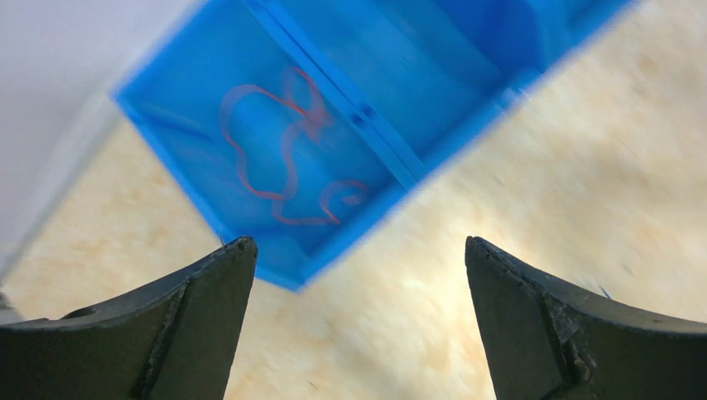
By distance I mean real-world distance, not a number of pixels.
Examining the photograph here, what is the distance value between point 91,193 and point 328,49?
0.344 m

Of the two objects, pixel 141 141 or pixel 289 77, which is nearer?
pixel 289 77

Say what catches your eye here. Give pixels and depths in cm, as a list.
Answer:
- blue bin (392, 50): 38.2 cm

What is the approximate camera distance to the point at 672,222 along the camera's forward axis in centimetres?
33.1

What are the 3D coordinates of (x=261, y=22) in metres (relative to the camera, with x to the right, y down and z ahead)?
(-0.080, -0.145, 0.291)

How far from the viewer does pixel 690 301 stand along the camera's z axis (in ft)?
1.071

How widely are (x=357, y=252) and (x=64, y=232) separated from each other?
378 mm

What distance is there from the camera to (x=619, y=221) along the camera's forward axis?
13.36 inches

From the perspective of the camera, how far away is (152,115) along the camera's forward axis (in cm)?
33.0

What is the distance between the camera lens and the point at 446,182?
0.369m

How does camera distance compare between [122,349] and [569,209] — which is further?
[569,209]

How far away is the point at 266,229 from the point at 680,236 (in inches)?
15.31

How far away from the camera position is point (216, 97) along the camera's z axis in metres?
0.388

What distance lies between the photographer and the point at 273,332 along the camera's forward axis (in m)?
0.397

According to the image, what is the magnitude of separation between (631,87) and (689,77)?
0.049 meters

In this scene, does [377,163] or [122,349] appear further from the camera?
[377,163]

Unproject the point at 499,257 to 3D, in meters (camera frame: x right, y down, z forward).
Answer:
(0.046, 0.019, 0.117)

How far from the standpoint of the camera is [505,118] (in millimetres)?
361
